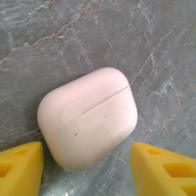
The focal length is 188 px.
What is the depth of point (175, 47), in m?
0.184
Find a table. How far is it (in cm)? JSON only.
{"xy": [149, 24], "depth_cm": 16.4}
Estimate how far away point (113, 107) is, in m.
0.102
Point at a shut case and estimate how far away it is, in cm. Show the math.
Position in the image: (87, 115)
Opposite edges: (73, 81), (106, 154)
Size in pixels = sqrt((106 - 73)^2 + (154 - 81)^2) = 80 px
Physical size ≈ 4.3 cm
Depth = focal length * physical size / size in pixels = 188 * 4.3 / 80 = 10.1 cm
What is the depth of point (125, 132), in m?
0.108
